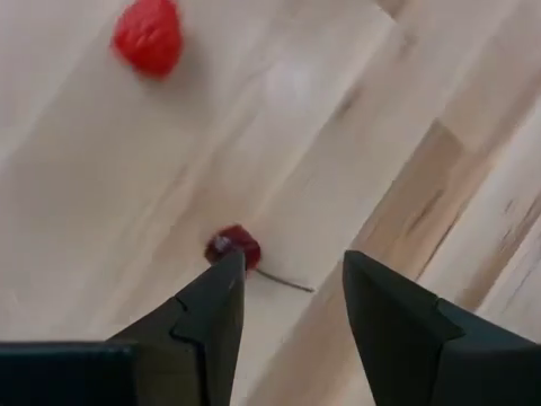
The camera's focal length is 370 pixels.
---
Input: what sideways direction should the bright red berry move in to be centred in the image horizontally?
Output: Right.
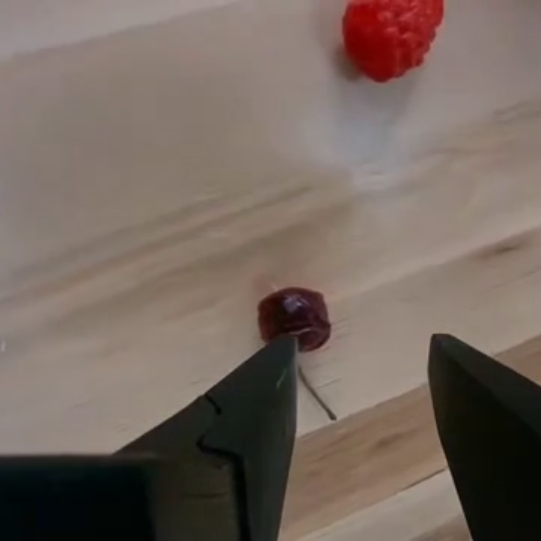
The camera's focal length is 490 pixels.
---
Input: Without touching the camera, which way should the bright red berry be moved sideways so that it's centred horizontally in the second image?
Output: Left.
